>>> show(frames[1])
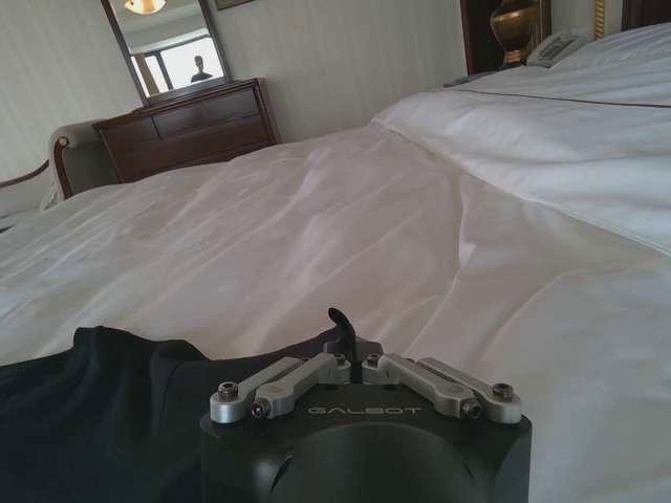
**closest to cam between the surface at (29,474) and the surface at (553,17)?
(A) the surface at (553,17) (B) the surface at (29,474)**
(B)

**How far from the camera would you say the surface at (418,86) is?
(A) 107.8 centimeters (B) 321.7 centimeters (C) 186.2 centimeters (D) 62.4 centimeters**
(B)

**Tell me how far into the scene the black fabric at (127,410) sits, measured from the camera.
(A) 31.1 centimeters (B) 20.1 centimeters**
(A)

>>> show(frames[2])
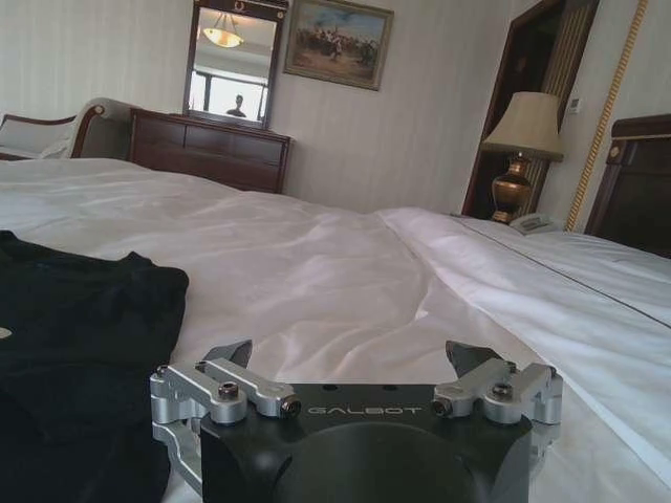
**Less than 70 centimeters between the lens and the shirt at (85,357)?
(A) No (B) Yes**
(B)

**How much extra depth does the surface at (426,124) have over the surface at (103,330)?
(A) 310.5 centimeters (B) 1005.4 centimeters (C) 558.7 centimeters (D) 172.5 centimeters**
(A)

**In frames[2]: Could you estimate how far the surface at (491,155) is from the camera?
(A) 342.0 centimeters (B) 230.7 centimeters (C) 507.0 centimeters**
(A)

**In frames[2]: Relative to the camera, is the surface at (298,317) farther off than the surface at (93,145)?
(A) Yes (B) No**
(B)

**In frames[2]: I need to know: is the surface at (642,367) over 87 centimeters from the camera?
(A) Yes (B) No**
(B)

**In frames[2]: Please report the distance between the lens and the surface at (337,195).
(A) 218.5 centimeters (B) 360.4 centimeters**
(B)

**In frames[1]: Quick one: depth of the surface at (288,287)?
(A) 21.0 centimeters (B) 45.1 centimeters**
(B)

